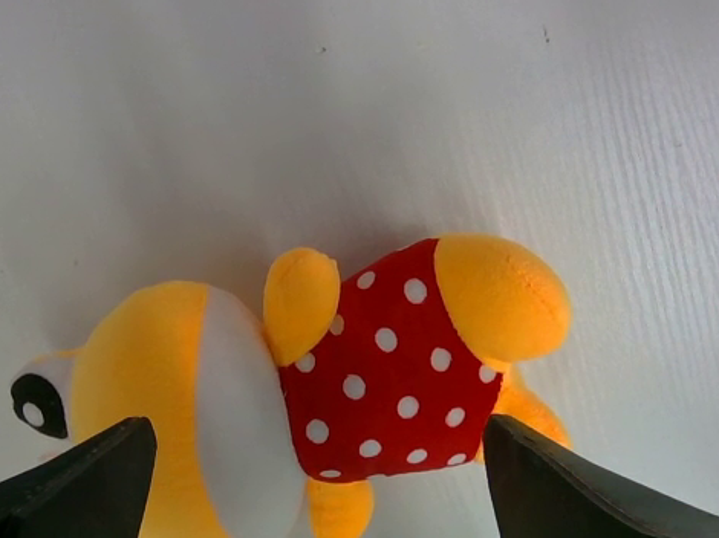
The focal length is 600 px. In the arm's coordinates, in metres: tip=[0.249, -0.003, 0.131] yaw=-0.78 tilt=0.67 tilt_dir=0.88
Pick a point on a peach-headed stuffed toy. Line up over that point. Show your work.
Peach-headed stuffed toy: pixel (370, 376)
Going straight down, the gripper lands at: (329, 382)
Gap right in the picture ≈ 0.014 m
Gap up in the picture ≈ 0.001 m
Picture right, in the arm's axes = (cos(yaw), sin(yaw)) = (cos(-0.78), sin(-0.78)) = (0.711, -0.703)
Picture up, in the arm's axes = (-sin(yaw), cos(yaw)) = (0.703, 0.711)
Move = gap right · picture right + gap up · picture up = 0.014 · (0.711, -0.703) + 0.001 · (0.703, 0.711) = (0.011, -0.009) m
Goal = tip + move = (0.249, -0.003) + (0.011, -0.009) = (0.260, -0.012) m
Length of the move = √(0.011² + (-0.009)²) = 0.014 m
Lined up to begin with (within 0.02 m)? 0.014 < 0.02, so yes
